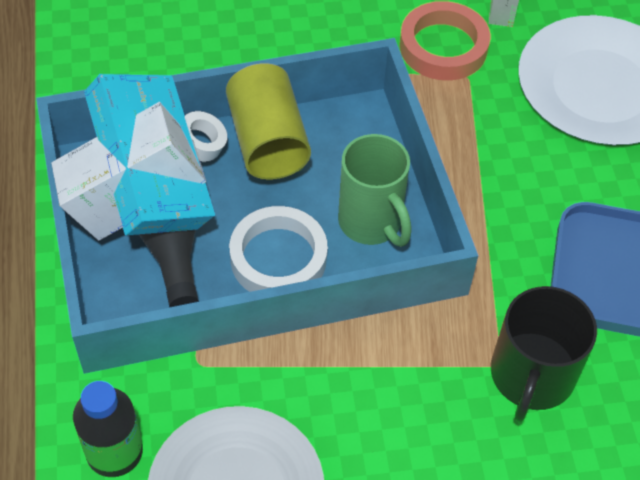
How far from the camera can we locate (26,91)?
101.05 inches

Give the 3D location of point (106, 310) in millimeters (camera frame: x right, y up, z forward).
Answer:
(-218, -72, 1187)

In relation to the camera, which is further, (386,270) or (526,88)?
(526,88)

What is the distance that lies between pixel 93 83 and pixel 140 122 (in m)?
0.064

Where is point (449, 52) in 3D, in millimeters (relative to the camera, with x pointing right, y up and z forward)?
(156, 226, 1401)

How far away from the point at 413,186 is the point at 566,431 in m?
0.320

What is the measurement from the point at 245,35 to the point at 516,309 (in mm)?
507

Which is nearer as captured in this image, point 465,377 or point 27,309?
point 465,377

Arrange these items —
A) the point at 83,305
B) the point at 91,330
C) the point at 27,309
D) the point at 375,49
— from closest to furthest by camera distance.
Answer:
the point at 91,330, the point at 83,305, the point at 375,49, the point at 27,309

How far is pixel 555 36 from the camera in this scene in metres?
1.401

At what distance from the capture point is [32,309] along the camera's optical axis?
226.0 cm

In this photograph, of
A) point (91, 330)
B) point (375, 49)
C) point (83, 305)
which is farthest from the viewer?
point (375, 49)

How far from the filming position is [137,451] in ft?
3.548

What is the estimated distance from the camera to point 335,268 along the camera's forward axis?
1.222 meters

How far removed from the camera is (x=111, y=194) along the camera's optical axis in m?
1.149

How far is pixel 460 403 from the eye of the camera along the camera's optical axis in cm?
114.2

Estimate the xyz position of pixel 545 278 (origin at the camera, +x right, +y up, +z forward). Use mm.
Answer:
(237, -41, 1225)

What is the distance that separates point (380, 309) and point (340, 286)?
76 millimetres

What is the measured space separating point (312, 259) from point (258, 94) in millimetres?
184

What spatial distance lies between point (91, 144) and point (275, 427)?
33.6 centimetres

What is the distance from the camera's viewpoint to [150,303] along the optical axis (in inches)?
46.95

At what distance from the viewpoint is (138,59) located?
138.2 centimetres

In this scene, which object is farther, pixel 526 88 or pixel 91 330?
pixel 526 88
